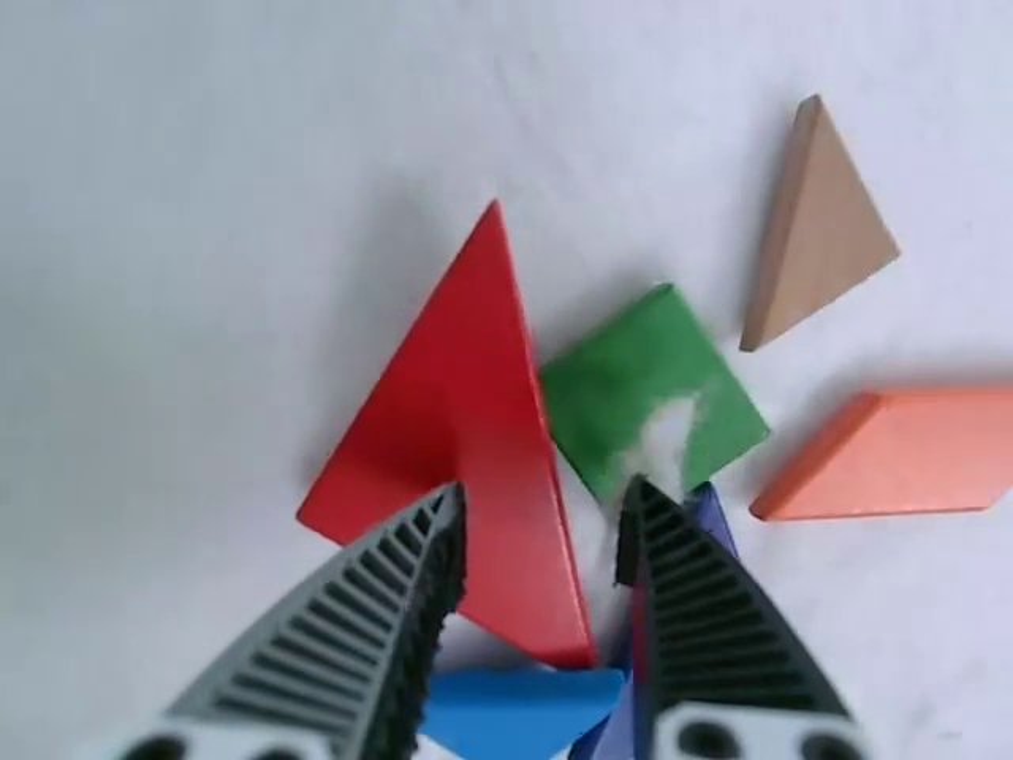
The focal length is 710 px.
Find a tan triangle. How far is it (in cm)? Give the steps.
Pixel: (815, 239)
Endpoints: (767, 220), (900, 251)
Apparent size = sqrt((900 - 767)**2 + (251 - 220)**2) = 137 px
True size ~ 2.6 cm
Distance from the camera = focal length * true size / apparent size = 710 * 2.6 / 137 = 13.5 cm
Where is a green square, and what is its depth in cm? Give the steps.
Pixel: (633, 380)
Endpoints: (565, 460), (721, 357)
Apparent size = sqrt((721 - 565)**2 + (460 - 357)**2) = 187 px
True size ~ 3.5 cm
Distance from the camera = focal length * true size / apparent size = 710 * 3.5 / 187 = 13.3 cm
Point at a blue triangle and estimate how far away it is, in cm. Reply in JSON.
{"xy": [513, 710], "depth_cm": 13.5}
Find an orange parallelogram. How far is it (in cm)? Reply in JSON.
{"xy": [893, 456], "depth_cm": 14.1}
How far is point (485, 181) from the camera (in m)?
0.135
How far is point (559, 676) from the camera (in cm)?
13.8
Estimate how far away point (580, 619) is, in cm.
13.6
